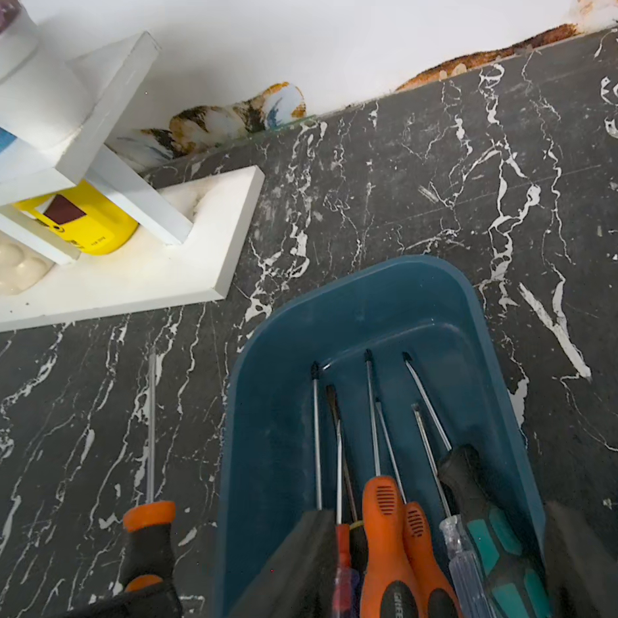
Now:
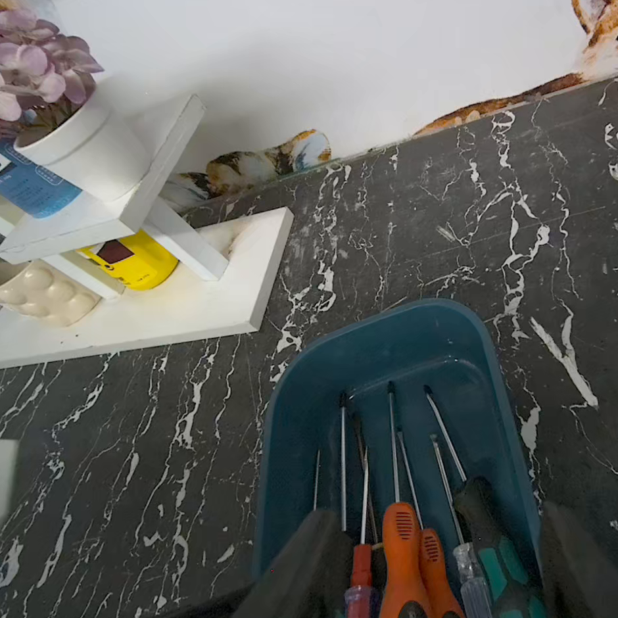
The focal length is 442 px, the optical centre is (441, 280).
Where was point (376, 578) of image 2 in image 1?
[356, 559]
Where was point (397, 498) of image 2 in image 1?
[377, 471]
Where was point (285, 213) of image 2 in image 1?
[254, 173]
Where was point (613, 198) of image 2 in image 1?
[608, 156]
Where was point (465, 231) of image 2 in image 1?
[449, 192]
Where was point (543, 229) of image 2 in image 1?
[533, 189]
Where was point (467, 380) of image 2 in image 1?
[451, 346]
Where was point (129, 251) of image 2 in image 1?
[80, 211]
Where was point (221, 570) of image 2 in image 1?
[183, 554]
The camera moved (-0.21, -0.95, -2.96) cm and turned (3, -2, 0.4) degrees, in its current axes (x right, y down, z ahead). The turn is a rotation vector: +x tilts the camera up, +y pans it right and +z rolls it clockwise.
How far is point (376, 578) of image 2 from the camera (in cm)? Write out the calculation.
Same point in image 1: (356, 559)
Lens distortion: small, but non-square pixels can throw off triangulation
Depth by eye ≈ 29.7 cm
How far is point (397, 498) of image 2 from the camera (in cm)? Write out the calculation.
Same point in image 1: (377, 471)
Lens distortion: small, but non-square pixels can throw off triangulation
Depth by eye ≈ 31.6 cm
